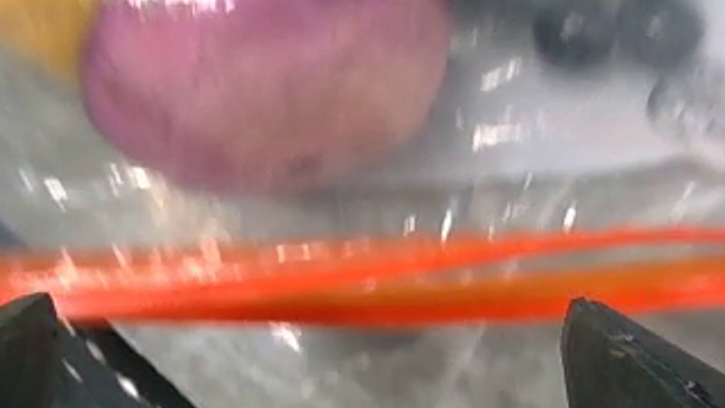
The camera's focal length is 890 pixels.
[request] Estimate the left/right move needed to align the gripper with the red-orange zip strip at (433, 286).
[reply] My estimate is 28 millimetres right.
[request] gripper pushed 96 millimetres where it points... still short of the red-orange zip strip at (433, 286)? Reply YES or NO.
[reply] NO
